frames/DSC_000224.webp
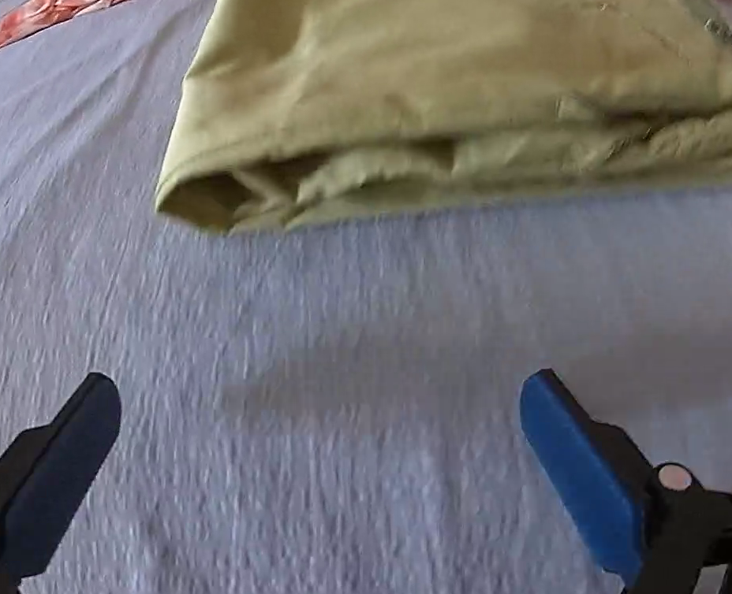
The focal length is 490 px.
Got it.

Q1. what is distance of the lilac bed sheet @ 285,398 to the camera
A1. Roughly 123 mm

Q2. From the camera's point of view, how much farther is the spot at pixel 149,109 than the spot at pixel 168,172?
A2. Roughly 64 mm

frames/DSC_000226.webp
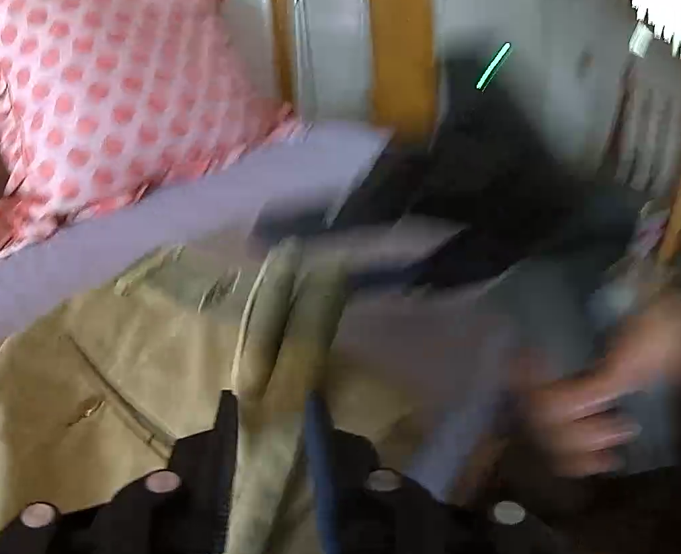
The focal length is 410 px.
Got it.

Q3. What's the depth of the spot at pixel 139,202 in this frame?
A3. Roughly 435 mm

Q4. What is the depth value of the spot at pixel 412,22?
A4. Roughly 1528 mm

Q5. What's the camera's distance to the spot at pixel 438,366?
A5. Roughly 220 mm

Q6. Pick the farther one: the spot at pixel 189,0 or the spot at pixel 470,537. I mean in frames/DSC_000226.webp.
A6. The spot at pixel 189,0

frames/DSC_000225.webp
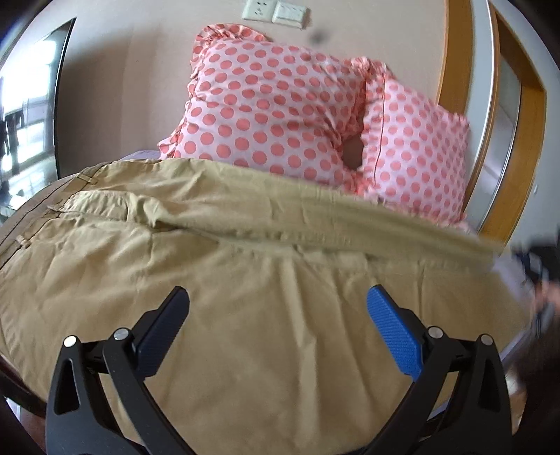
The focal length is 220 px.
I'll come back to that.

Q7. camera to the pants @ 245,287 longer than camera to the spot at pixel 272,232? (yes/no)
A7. No

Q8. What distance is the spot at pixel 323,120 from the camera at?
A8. Roughly 476 mm

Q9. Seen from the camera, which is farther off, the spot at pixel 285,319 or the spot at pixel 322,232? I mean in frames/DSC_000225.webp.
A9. The spot at pixel 322,232

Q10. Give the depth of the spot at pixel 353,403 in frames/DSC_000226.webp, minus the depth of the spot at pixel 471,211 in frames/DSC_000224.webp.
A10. 35 mm

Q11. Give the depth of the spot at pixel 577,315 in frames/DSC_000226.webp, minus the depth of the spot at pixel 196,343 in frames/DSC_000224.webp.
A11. 21 mm

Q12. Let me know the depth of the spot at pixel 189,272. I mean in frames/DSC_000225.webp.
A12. Roughly 187 mm

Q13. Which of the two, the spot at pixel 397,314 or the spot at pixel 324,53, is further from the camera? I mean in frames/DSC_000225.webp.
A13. The spot at pixel 324,53

